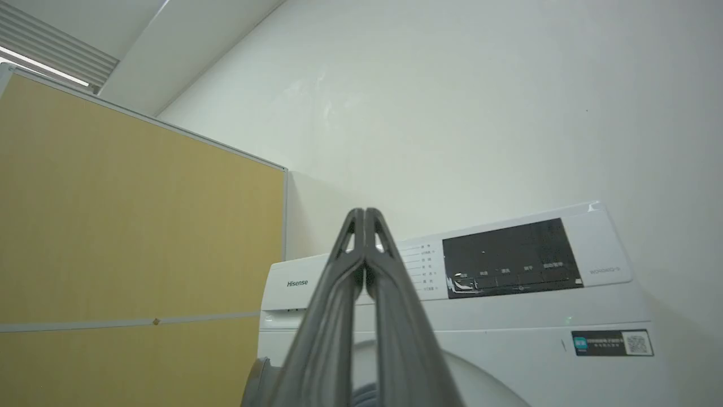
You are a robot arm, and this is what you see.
Operator: What's the z-distance of the point at (511, 185) from the camera?
Robot: approximately 837 mm
Operator: what is the distance from camera to the point at (187, 276) minus the distance to the point at (510, 373)
Robot: approximately 664 mm
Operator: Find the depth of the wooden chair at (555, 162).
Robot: not in view
